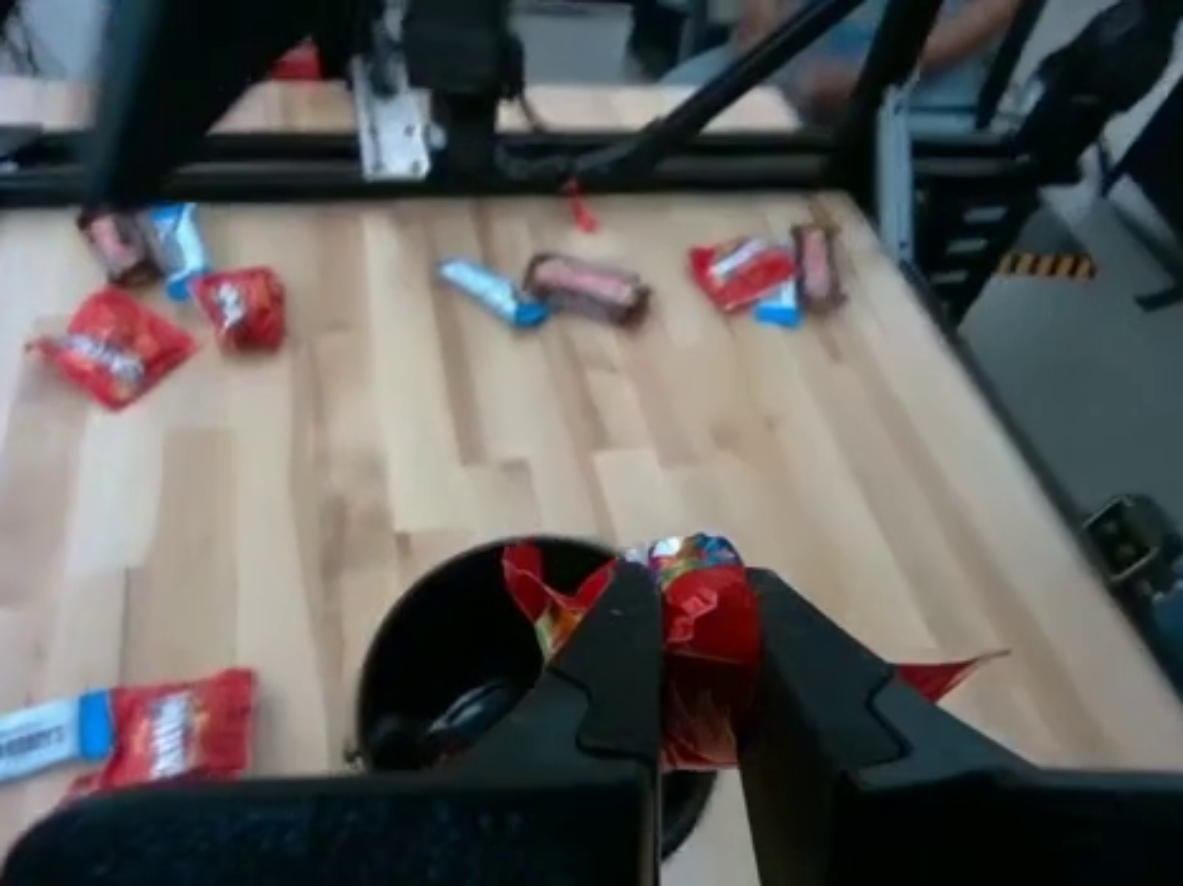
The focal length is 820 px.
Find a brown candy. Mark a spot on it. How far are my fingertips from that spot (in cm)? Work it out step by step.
Where the fingertips would meet: pixel (699, 607), depth ~ 11.0 cm
Brown candy: pixel (591, 289), depth ~ 62.2 cm
Ahead = object depth - fingertip depth = 62.2 - 11.0 = 51.2 cm
Right of the fingertips ~ -3.4 cm
Down from the fingertips ~ -15.1 cm
Distance = sqrt(ahead**2 + right**2 + down**2) = sqrt(51.2**2 + (-3.4)**2 + (-15.1)**2) = 53.5 cm
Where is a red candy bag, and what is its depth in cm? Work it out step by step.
Pixel: (122, 345)
Edges: (81, 385), (143, 308)
Span in the image = sqrt((143 - 81)**2 + (385 - 308)**2) = 99 px
Actual span ~ 6.7 cm
Distance = focal length * actual span / span in the image = 820 * 6.7 / 99 = 55.5 cm
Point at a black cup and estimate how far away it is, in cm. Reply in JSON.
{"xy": [454, 649], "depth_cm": 39.5}
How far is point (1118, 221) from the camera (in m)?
2.513
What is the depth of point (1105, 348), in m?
2.117
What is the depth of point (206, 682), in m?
0.414
